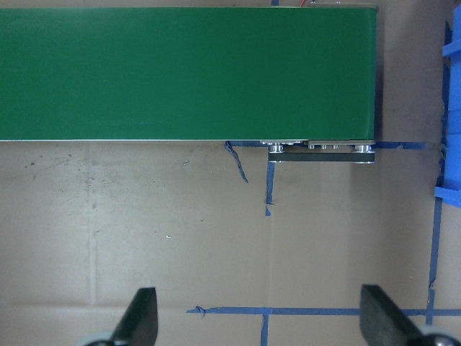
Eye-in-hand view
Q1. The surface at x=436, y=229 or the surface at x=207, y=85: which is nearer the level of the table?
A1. the surface at x=436, y=229

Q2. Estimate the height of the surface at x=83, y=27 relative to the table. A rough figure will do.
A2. approximately 69 mm

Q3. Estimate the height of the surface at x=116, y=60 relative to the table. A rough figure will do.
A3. approximately 69 mm

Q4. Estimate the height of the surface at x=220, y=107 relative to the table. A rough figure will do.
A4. approximately 70 mm

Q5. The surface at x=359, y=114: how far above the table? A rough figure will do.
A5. approximately 71 mm

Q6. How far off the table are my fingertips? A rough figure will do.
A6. approximately 310 mm

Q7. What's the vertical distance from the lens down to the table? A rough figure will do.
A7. approximately 465 mm

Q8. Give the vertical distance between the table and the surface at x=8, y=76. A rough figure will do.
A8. approximately 69 mm

